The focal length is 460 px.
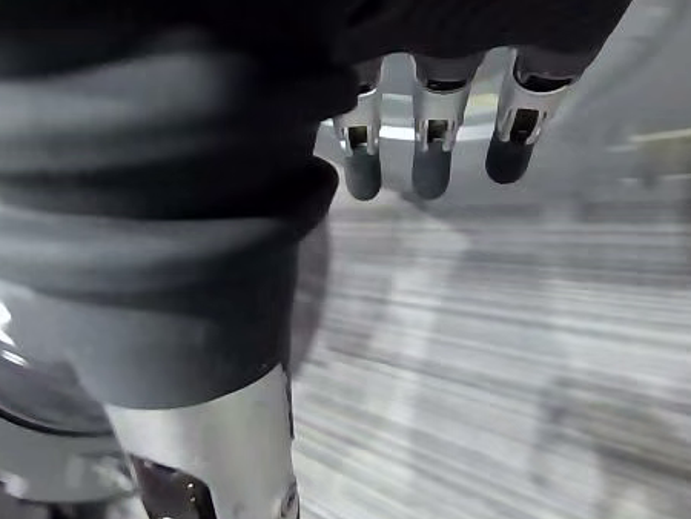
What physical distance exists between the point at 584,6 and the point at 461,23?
0.02 meters

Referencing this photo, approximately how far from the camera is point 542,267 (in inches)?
24.96

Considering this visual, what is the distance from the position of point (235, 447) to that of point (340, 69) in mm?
59

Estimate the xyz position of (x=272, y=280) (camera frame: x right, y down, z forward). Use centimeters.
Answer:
(-1.0, 0.3, 6.7)

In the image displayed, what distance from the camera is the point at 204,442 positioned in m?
0.07

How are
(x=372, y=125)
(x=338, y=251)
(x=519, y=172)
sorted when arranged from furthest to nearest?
(x=338, y=251) → (x=519, y=172) → (x=372, y=125)

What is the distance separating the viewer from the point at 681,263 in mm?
522

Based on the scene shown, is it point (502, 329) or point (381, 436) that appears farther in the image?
point (381, 436)

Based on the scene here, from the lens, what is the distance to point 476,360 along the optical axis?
2.204 feet

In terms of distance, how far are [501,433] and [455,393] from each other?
0.09m

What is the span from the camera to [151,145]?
0.05 meters

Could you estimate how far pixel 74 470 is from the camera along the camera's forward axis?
44.7 cm

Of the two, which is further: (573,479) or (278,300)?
(573,479)

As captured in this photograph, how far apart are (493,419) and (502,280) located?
0.665 feet

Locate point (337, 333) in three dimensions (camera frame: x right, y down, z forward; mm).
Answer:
(-16, 141, 874)

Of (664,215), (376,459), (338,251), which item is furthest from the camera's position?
(338,251)

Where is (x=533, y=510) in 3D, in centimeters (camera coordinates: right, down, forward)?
(24.6, 32.9, 57.2)

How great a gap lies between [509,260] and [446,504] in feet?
1.23

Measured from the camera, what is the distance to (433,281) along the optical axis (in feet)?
2.48

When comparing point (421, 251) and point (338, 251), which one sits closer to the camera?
point (421, 251)

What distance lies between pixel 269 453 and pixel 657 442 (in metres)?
0.59

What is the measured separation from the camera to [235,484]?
7.8cm

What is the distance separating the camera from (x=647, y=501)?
1.618ft
